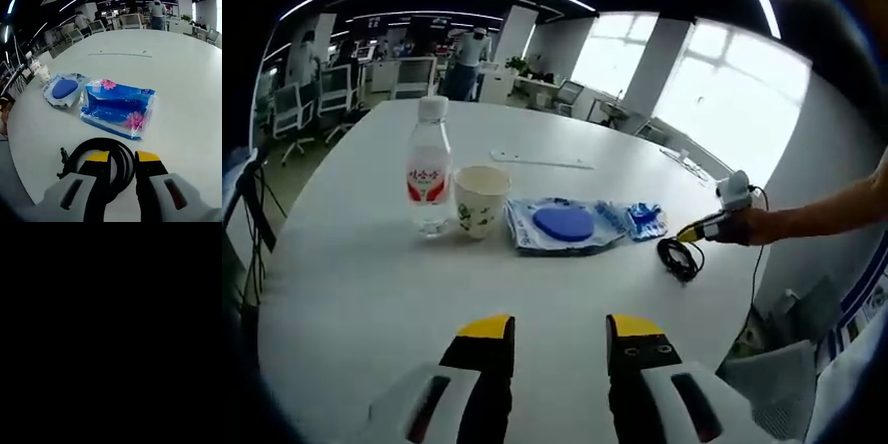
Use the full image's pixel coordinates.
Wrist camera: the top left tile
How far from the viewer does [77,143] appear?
0.166 metres

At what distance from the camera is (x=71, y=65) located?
377 millimetres

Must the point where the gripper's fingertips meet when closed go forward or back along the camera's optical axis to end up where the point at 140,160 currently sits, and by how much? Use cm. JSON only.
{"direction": "back", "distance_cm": 4.9}

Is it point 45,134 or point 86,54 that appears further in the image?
point 86,54

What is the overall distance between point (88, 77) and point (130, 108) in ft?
0.562

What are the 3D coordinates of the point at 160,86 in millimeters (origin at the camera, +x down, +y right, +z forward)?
(-54, 109, 192)

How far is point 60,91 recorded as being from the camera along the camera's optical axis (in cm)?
25.8

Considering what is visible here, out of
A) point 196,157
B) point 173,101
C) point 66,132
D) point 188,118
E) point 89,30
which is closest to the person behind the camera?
point 196,157

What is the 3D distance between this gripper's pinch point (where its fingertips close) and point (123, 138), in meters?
0.026

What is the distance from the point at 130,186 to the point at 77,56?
546mm

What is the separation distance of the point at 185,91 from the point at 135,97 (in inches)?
5.05

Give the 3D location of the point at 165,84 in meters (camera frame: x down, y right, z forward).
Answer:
(-0.059, 0.123, 0.191)

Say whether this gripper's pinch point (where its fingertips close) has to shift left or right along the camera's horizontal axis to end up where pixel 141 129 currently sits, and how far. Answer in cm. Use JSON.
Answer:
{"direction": "right", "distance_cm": 2.4}

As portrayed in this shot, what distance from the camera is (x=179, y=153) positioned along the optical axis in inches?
4.41

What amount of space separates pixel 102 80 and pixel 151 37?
0.464 metres

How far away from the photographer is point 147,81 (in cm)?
20.9

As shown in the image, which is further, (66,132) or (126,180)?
(66,132)

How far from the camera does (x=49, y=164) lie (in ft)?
0.496

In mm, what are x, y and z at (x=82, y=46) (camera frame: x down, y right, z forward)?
(-453, -212, 561)

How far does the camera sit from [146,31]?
53.0cm

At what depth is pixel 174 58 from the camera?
0.245 meters

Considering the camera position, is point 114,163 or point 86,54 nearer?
point 114,163

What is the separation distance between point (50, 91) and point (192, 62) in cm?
50.3

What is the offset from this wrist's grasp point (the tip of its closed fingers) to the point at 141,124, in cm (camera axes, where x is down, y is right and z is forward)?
(-3.0, 2.5, 2.0)

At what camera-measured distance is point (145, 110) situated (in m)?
0.147

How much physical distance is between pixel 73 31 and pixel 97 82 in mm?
3315

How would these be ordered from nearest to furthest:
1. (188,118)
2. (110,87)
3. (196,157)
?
(196,157), (188,118), (110,87)
